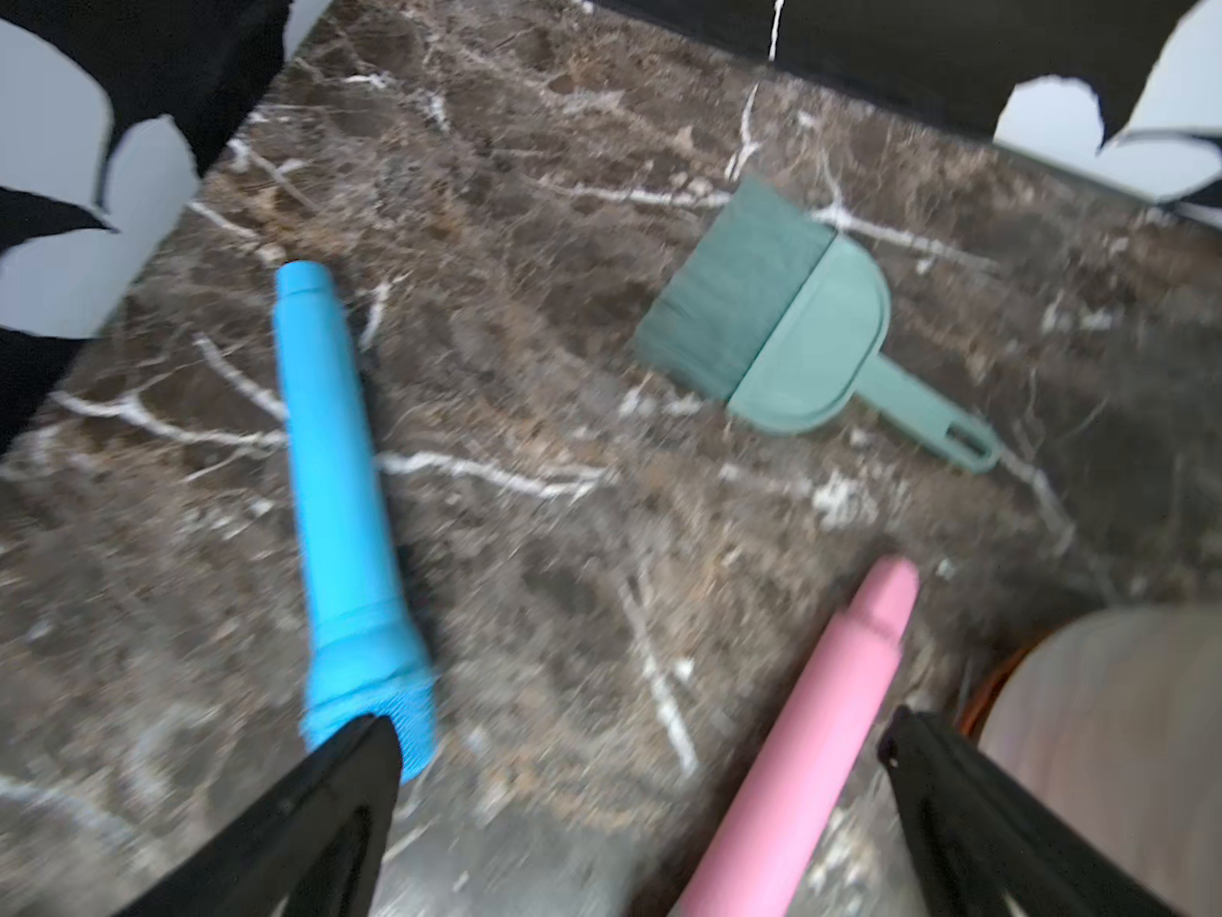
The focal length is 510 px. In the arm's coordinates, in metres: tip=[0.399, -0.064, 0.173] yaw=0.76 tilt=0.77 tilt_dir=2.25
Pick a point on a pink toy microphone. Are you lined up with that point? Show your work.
Pink toy microphone: at (748, 873)
Where the gripper would land, going straight down: (619, 662)
Offset right in the picture ≈ 0.051 m
Offset up in the picture ≈ -0.072 m
Picture right, in the arm's axes = (cos(yaw), sin(yaw)) = (cos(0.76), sin(0.76)) = (0.725, 0.689)
Picture up, in the arm's axes = (-sin(yaw), cos(yaw)) = (-0.689, 0.725)
Move = offset right * picture right + offset up * picture up = 0.051 * (0.725, 0.689) + (-0.072) * (-0.689, 0.725) = (0.087, -0.017) m
Goal = tip + move = (0.399, -0.064) + (0.087, -0.017) = (0.486, -0.081) m
Distance to move = sqrt(0.087^2 + (-0.017)^2) = 0.089 m
Lined up (within 0.02 m)? 0.089 >= 0.02, so no
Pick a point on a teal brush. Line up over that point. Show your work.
Teal brush: at (764, 326)
Where the gripper would land, going straight down: (619, 662)
Offset right in the picture ≈ 0.079 m
Offset up in the picture ≈ 0.162 m
Picture right, in the arm's axes = (cos(yaw), sin(yaw)) = (cos(0.76), sin(0.76)) = (0.725, 0.689)
Picture up, in the arm's axes = (-sin(yaw), cos(yaw)) = (-0.689, 0.725)
Move = offset right * picture right + offset up * picture up = 0.079 * (0.725, 0.689) + 0.162 * (-0.689, 0.725) = (-0.054, 0.172) m
Goal = tip + move = (0.399, -0.064) + (-0.054, 0.172) = (0.345, 0.108) m
Distance to move = sqrt((-0.054)^2 + 0.172^2) = 0.180 m
Already lined up (within 0.02 m)? 0.180 >= 0.02, so no
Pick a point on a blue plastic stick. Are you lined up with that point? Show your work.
Blue plastic stick: at (372, 660)
Where the gripper would land, going straight down: (619, 662)
Offset right in the picture ≈ -0.098 m
Offset up in the picture ≈ 0.005 m
Picture right, in the arm's axes = (cos(yaw), sin(yaw)) = (cos(0.76), sin(0.76)) = (0.725, 0.689)
Picture up, in the arm's axes = (-sin(yaw), cos(yaw)) = (-0.689, 0.725)
Move = offset right * picture right + offset up * picture up = -0.098 * (0.725, 0.689) + 0.005 * (-0.689, 0.725) = (-0.074, -0.064) m
Goal = tip + move = (0.399, -0.064) + (-0.074, -0.064) = (0.325, -0.128) m
Distance to move = sqrt((-0.074)^2 + (-0.064)^2) = 0.098 m
Lined up (within 0.02 m)? 0.098 >= 0.02, so no
